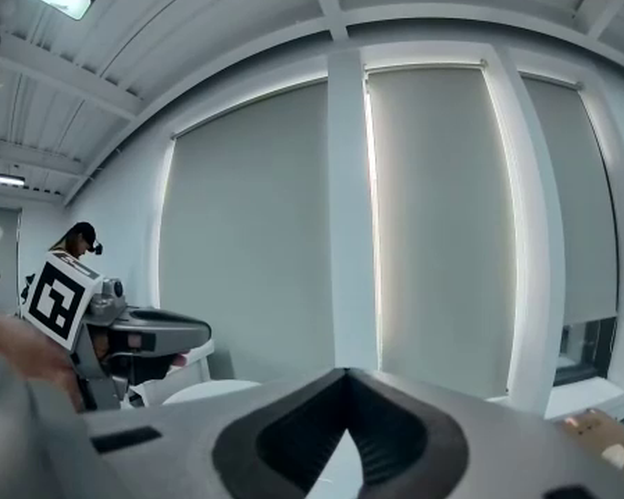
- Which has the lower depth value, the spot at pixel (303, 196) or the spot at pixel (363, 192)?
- the spot at pixel (363, 192)
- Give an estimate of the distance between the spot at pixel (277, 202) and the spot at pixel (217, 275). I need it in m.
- 0.614 m
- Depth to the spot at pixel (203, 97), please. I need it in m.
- 1.407 m
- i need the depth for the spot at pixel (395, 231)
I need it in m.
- 0.979 m
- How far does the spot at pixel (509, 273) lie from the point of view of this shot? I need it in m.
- 0.739 m
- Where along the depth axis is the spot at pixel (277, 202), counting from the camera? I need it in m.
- 1.216 m
